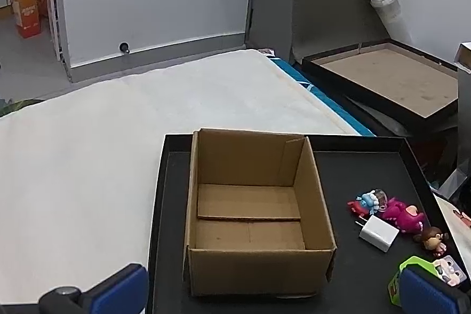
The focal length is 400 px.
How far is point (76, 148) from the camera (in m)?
0.63
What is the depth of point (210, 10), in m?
1.85
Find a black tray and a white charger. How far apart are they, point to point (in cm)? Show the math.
Black tray: pixel (352, 312), depth ~ 47.1 cm
White charger: pixel (378, 232), depth ~ 54.4 cm
Gap in the image plane ~ 10.3 cm
Depth gap = 54.4 - 47.1 = 7.3 cm
Total distance = sqrt(gap in the image plane**2 + depth gap**2) = sqrt(10.3**2 + 7.3**2) = 12.6 cm
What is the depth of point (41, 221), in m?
0.51
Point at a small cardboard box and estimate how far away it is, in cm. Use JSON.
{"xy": [257, 227], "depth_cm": 54.0}
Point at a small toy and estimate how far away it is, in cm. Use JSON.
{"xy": [405, 216], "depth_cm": 56.2}
